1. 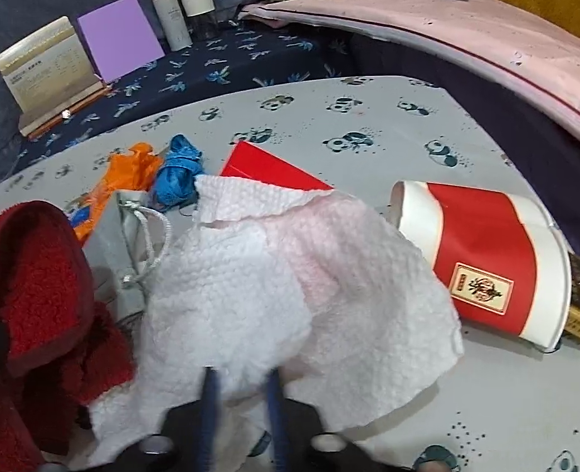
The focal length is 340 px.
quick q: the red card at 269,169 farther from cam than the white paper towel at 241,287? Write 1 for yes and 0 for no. 1
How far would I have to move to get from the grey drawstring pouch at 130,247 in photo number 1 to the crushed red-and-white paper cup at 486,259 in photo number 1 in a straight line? ~16.3cm
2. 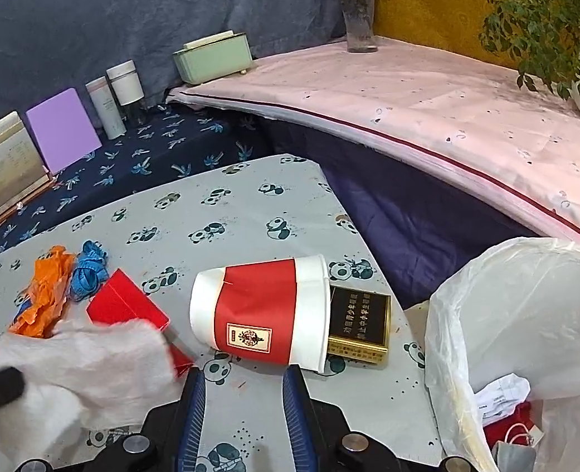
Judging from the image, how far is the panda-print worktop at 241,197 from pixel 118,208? ~18.5cm
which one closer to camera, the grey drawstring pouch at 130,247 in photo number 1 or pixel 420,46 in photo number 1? the grey drawstring pouch at 130,247 in photo number 1
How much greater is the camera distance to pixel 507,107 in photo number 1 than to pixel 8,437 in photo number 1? ~35.8cm
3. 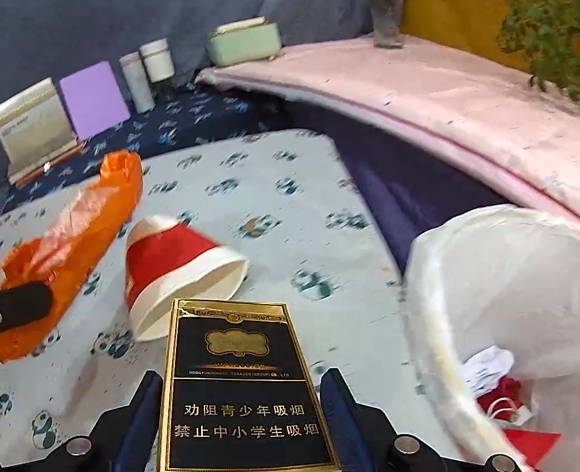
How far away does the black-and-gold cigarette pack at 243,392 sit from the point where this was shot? ~10.8cm
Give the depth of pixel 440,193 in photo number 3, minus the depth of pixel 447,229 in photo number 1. 44.9cm
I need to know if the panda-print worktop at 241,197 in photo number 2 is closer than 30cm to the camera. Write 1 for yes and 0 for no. 0
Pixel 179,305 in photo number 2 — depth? ~26.7cm
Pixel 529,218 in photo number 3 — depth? ~26.3cm
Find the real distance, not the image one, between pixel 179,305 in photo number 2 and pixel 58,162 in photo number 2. ~77.9cm
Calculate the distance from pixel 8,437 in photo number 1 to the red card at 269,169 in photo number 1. ~15.6cm
